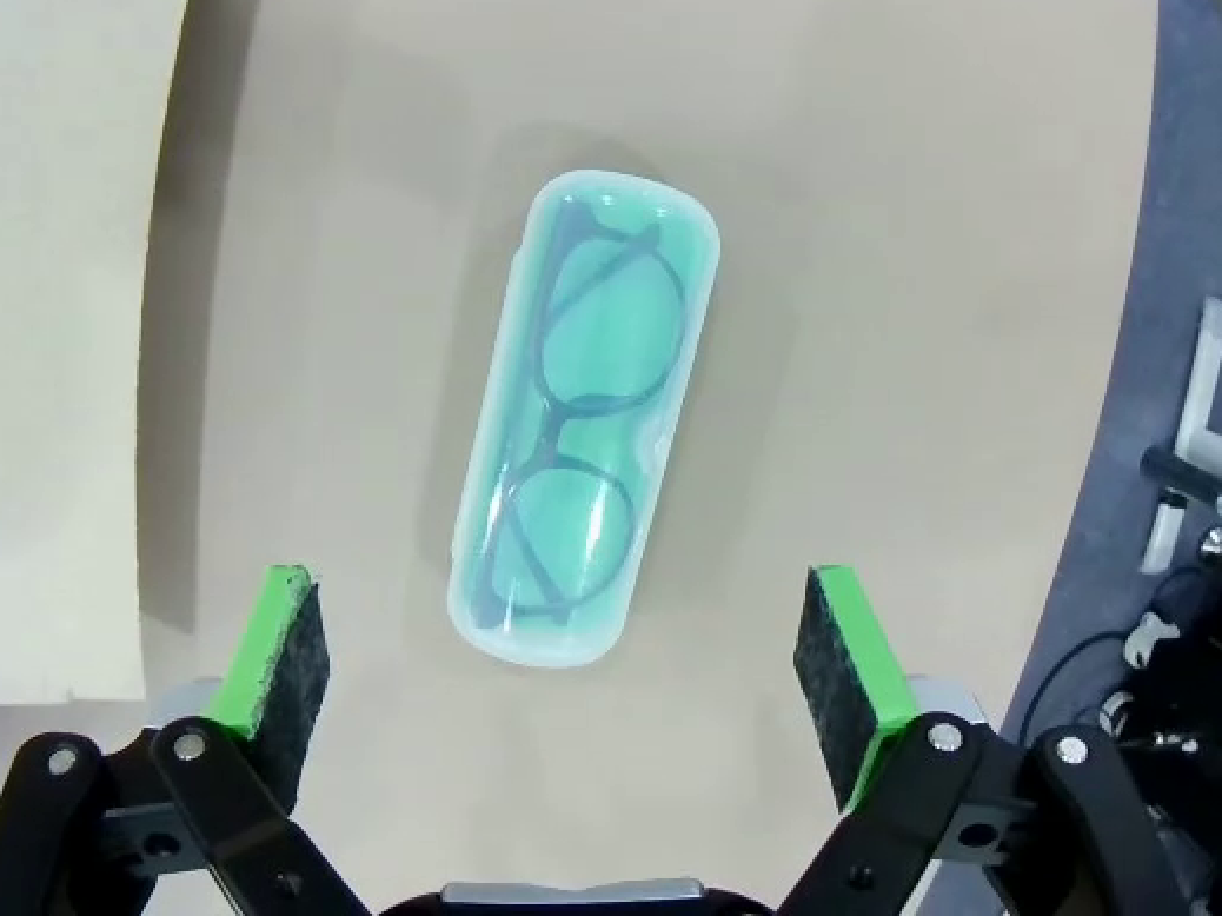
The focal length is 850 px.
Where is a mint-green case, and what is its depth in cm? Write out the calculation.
Position in the image: (585, 422)
Edges: (516, 663), (637, 176)
Size in the image = √((637 − 516)² + (663 − 176)²) = 502 px
Real size ≈ 16.2 cm
Distance = focal length × real size ÷ size in the image = 850 × 16.2 ÷ 502 = 27.4 cm
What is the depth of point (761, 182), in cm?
27.8
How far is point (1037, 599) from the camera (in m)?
0.32
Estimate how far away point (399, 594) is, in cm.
29.3
